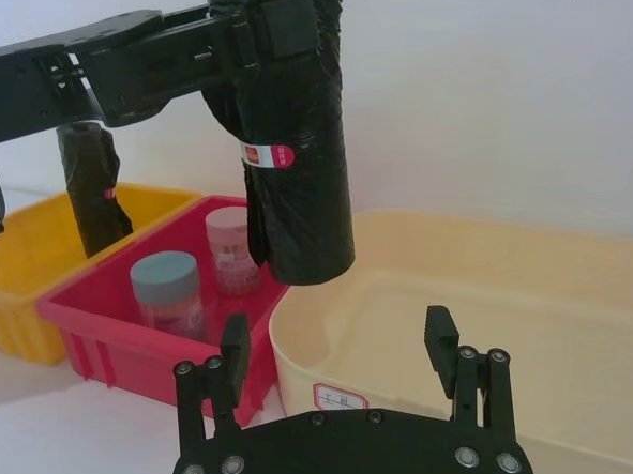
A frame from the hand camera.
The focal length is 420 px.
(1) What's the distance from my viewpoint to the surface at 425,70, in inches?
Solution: 16.2 inches
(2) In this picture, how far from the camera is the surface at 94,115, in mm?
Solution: 141 millimetres
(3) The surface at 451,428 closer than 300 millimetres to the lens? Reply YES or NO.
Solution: YES
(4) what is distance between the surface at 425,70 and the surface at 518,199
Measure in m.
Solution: 0.169 metres
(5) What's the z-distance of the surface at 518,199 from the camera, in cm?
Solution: 44.7 centimetres
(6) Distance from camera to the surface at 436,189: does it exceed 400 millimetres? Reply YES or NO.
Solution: YES
